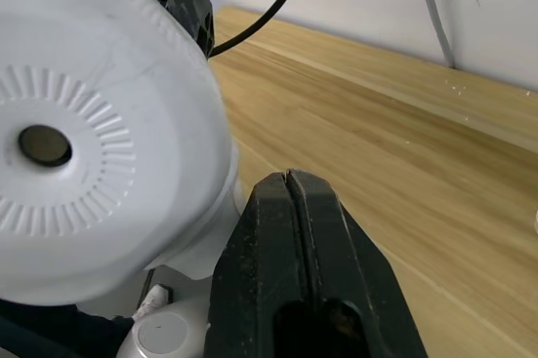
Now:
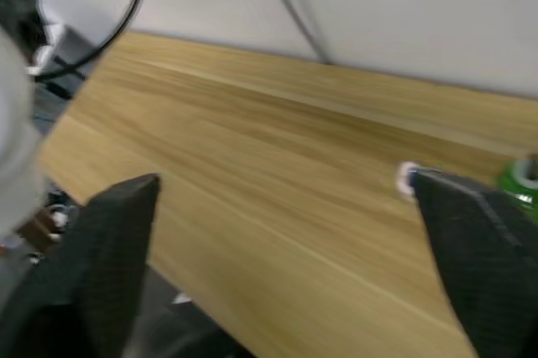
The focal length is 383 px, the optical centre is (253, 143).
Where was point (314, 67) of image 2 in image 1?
[438, 71]
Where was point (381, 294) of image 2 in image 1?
[501, 337]
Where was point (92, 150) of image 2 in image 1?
hidden
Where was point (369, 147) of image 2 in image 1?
[500, 171]
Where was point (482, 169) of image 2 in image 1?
out of view
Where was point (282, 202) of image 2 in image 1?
[390, 212]
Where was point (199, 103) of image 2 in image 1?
[303, 92]
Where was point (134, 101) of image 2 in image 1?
[233, 80]
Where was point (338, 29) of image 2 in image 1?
[476, 34]
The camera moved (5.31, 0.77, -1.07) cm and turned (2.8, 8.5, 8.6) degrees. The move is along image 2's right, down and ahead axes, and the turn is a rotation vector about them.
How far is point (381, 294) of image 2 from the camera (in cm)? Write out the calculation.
In image 1: (501, 337)
Lens distortion: small
Corrected for the turn = (501, 337) rotated by (-2.8, -8.5, -8.6) degrees = (457, 310)
Shift in x = 457 - 381 = 76 px
Pixels from centre = 457 - 253 = 204 px
Depth = (focal length * move right - pixels from centre * move ahead) / shift = (383 * 5.31 - 204 * (-1.07)) / 76 = (2033.73 - (-218.28)) / 76 = 2252.01 / 76 = 29.6 cm
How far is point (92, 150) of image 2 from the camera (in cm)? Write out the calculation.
In image 1: hidden, so can't triangulate
Depth by eye: about 56.4 cm
